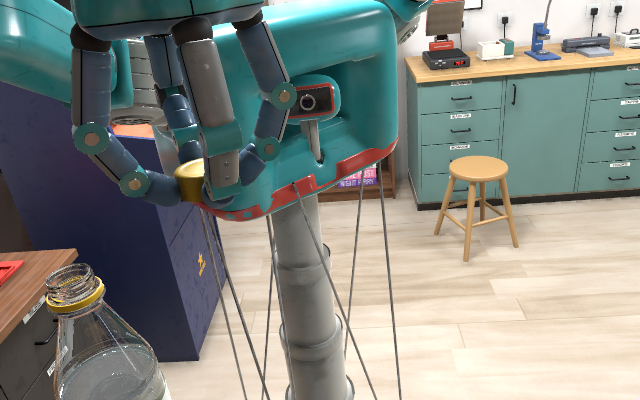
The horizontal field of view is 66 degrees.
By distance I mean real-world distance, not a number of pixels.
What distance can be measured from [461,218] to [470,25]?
1.214 m

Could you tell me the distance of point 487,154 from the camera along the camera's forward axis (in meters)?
2.844

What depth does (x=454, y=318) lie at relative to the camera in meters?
2.177

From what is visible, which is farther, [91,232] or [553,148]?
[553,148]

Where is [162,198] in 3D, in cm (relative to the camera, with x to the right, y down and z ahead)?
(-7.8, -0.1, 24.2)

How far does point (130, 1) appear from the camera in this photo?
7.19 inches

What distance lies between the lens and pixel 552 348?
6.441ft

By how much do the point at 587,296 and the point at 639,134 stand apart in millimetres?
1127

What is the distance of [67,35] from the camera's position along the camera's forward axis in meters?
0.481

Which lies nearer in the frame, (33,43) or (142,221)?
(33,43)

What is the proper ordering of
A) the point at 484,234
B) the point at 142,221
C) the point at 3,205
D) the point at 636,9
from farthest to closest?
the point at 636,9 → the point at 484,234 → the point at 3,205 → the point at 142,221

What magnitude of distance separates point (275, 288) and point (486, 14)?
210.7 cm

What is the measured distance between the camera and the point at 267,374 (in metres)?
1.990

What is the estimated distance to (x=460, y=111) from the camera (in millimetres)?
2746

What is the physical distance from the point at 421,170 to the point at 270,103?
2740mm

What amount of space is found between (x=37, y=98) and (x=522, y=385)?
197.2 centimetres

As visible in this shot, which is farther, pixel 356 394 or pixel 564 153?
pixel 564 153

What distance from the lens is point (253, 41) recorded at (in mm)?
236

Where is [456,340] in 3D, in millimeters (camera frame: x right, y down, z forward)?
(572, 589, 2055)

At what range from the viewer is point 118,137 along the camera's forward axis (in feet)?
5.434

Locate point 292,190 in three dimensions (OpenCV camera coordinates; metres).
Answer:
(-0.046, -0.016, 0.821)

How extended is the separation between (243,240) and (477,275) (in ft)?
4.486

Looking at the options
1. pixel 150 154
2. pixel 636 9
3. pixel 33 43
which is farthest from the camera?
pixel 636 9
